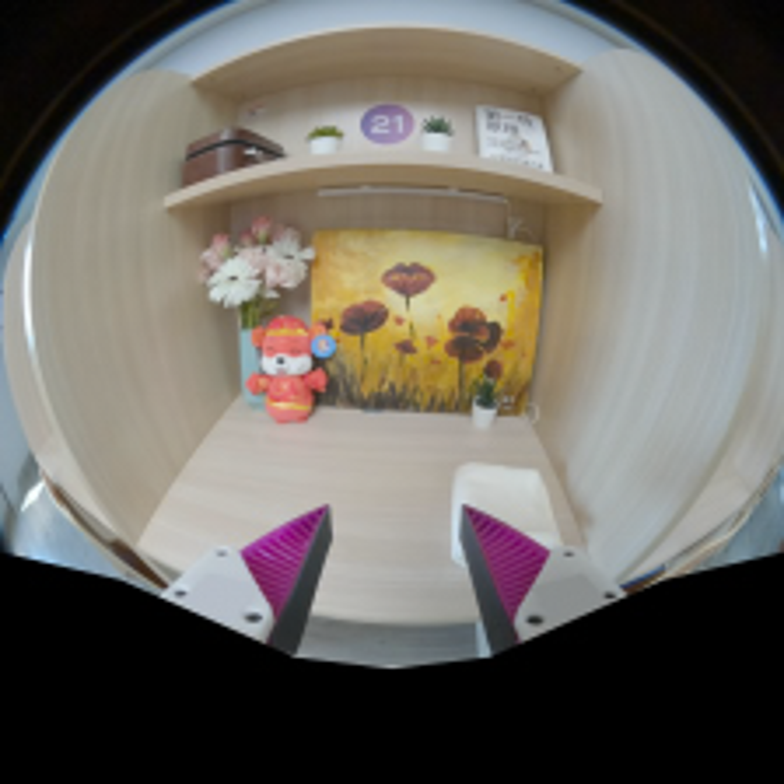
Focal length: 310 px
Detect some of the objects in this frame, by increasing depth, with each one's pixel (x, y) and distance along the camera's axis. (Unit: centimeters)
- small potted plant: [323, 138]; 36.0 cm
- white cloth: [516, 498]; 45.6 cm
- pink and white flowers: [267, 260]; 51.1 cm
- red plush toy: [288, 379]; 60.4 cm
- light blue vase: [246, 355]; 60.7 cm
- yellow flower painting: [414, 320]; 61.7 cm
- small potted plant: [484, 393]; 62.8 cm

